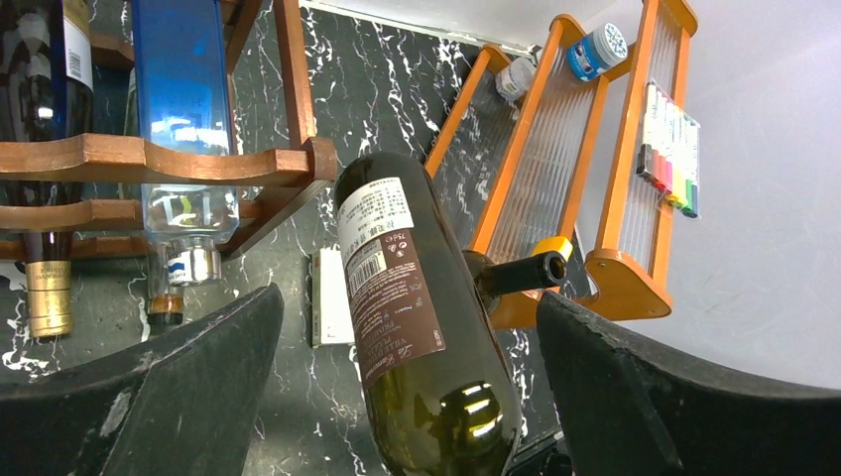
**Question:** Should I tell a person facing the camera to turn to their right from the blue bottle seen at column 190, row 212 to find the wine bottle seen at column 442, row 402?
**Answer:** No

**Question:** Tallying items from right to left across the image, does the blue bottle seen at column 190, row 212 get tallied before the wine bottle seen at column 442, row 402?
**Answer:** No

